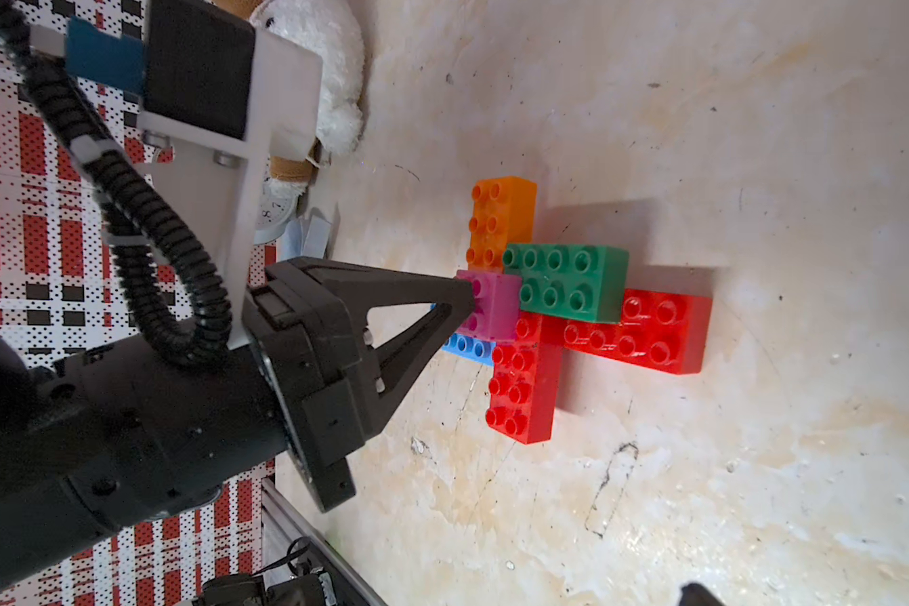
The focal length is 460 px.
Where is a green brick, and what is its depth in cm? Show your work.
Location: (574, 276)
Opposite edges: (523, 279), (623, 286)
Apparent size = sqrt((623 - 523)^2 + (286 - 279)^2) = 100 px
Physical size ≈ 4.9 cm
Distance from the camera = focal length * physical size / apparent size = 460 * 4.9 / 100 = 22.5 cm
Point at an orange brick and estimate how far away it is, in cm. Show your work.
Location: (502, 197)
Opposite edges: (469, 221), (532, 227)
Apparent size = sqrt((532 - 469)^2 + (227 - 221)^2) = 63 px
Physical size ≈ 3.5 cm
Distance from the camera = focal length * physical size / apparent size = 460 * 3.5 / 63 = 25.6 cm
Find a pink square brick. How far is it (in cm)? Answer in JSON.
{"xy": [493, 319], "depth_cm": 22.6}
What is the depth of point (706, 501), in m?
0.202
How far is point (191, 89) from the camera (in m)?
0.129
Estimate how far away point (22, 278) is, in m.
0.575
